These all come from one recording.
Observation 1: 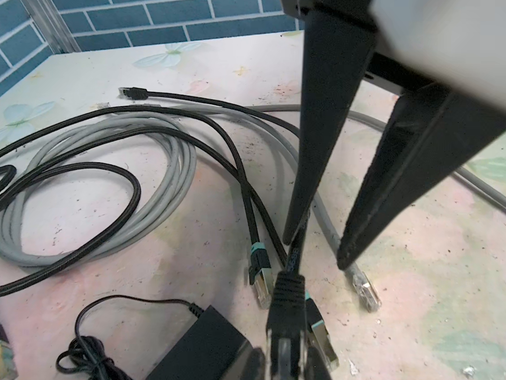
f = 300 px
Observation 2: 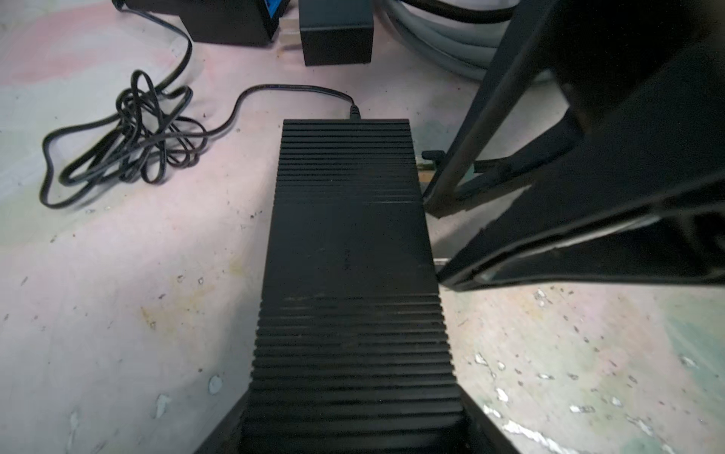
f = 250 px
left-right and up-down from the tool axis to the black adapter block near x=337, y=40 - left: 1 cm; up: 13 cm
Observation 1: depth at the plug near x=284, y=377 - 8 cm
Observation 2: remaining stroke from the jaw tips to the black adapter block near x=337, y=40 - 15 cm
